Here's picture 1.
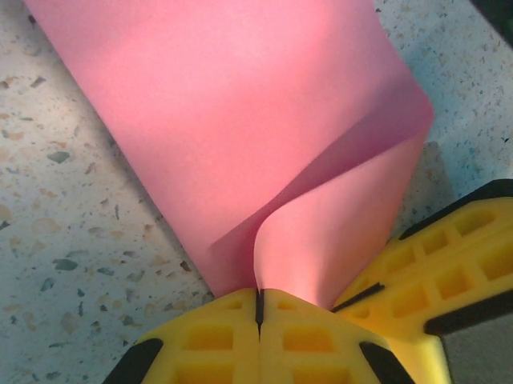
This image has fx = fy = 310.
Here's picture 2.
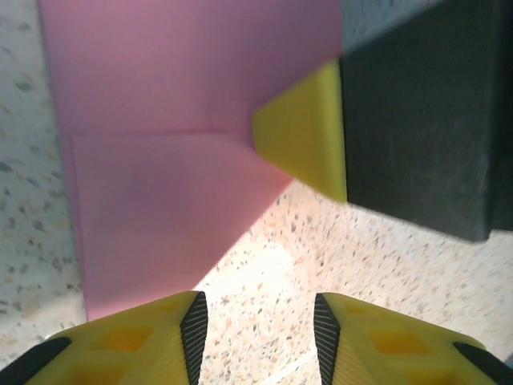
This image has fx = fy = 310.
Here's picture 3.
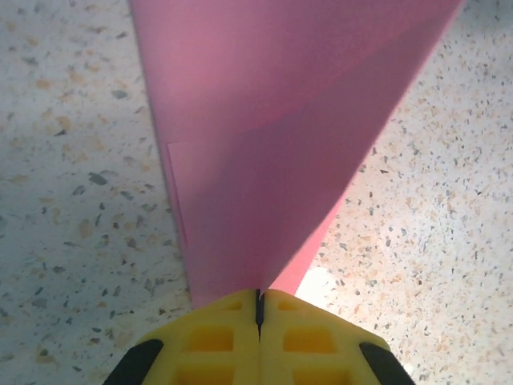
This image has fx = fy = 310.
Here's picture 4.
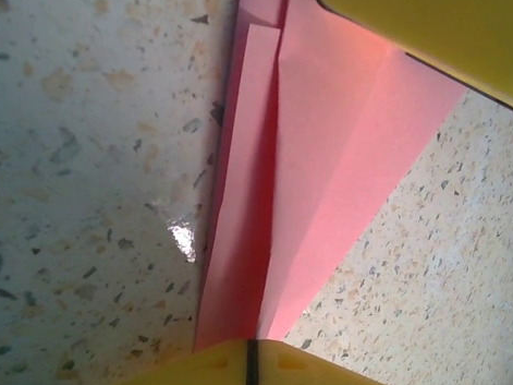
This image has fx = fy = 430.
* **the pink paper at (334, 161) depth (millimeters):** 99
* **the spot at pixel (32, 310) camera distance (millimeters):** 65
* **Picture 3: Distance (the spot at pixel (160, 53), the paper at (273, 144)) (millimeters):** 48
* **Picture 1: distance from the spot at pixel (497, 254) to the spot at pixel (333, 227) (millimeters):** 42
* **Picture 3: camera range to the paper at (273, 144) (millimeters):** 116
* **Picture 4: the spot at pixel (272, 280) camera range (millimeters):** 99
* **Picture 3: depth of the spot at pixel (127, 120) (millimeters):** 95
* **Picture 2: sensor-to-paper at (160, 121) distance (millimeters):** 119
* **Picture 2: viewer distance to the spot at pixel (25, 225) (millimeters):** 103
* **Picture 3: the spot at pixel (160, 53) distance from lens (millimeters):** 99
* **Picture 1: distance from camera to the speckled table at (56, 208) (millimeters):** 75
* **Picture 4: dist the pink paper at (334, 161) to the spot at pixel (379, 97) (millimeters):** 20
